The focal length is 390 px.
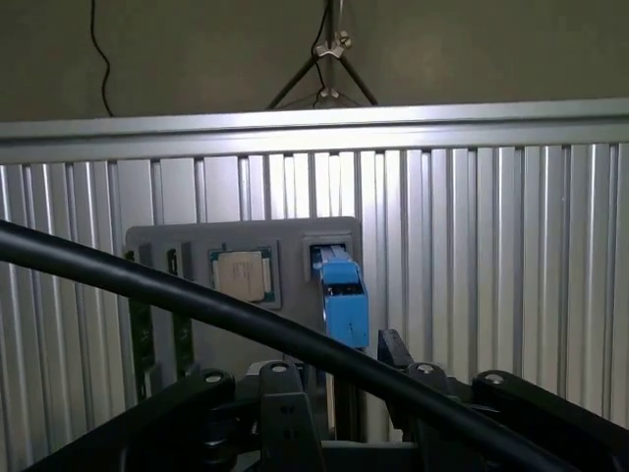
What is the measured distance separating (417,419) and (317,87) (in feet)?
3.622

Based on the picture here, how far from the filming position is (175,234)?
33.7cm

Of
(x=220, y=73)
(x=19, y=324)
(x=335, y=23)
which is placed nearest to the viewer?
(x=19, y=324)

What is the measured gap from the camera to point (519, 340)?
34.6 cm

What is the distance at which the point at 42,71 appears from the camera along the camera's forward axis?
118.7 cm

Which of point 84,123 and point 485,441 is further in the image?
point 84,123

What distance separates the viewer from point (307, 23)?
3.786 feet

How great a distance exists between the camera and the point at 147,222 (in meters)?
0.345

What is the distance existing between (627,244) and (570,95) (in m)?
1.064

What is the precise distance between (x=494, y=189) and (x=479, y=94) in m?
0.986

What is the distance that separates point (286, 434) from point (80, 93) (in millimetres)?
1407

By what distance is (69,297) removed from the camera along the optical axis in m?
0.356

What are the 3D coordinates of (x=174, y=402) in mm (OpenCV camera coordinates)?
(-33, 38, 90)

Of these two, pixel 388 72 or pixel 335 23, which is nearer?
pixel 335 23

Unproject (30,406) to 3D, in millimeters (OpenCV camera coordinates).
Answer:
(-270, 158, 364)

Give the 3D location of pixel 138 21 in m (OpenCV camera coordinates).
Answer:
(-0.539, -0.670, 1.171)

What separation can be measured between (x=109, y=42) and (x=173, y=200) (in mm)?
1126

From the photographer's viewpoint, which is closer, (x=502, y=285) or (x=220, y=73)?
(x=502, y=285)

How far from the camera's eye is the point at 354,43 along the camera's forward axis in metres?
1.173

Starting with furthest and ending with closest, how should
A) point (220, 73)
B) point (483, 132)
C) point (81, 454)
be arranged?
1. point (220, 73)
2. point (483, 132)
3. point (81, 454)

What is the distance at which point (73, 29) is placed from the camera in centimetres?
117.8

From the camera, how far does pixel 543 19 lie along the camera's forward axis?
1165 millimetres

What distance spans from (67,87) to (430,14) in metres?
1.142
